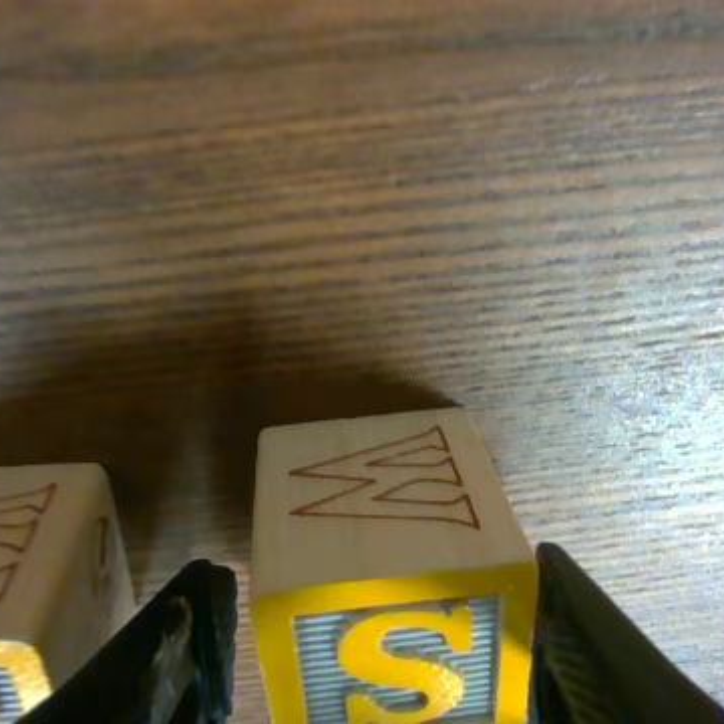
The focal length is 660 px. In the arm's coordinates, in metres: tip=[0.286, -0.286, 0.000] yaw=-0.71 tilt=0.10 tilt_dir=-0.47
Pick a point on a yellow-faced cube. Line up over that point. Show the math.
Yellow-faced cube: at (393, 560)
Where the gripper would land: (346, 551)
Error right in the image ≈ 0.002 m
Error up in the image ≈ 0.023 m
Image right, in the arm's axes = (cos(yaw), sin(yaw)) = (cos(-0.71), sin(-0.71)) = (0.758, -0.652)
Image up, in the arm's axes = (-sin(yaw), cos(yaw)) = (0.652, 0.758)
Move = error right × image right + error up × image up = 0.002 × (0.758, -0.652) + 0.023 × (0.652, 0.758) = (0.017, 0.016) m
New position = tip + move = (0.286, -0.286) + (0.017, 0.016) = (0.303, -0.270) m
Length of the move = √(0.017² + 0.016²) = 0.023 m
Already lined up (within 0.02 m)? 0.023 ≥ 0.02, so no
